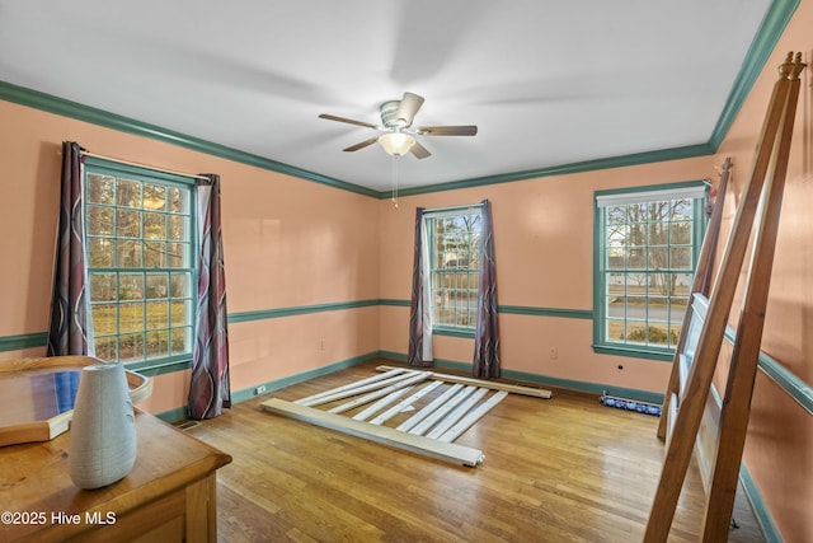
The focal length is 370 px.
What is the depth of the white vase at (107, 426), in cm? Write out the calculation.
Edges: (101, 363), (100, 488)
Real size ≈ 28.9 cm
Size in pixels = √((101 - 100)² + (488 - 363)²) = 125 px
Depth = focal length × real size / size in pixels = 370 × 28.9 / 125 = 85.5 cm
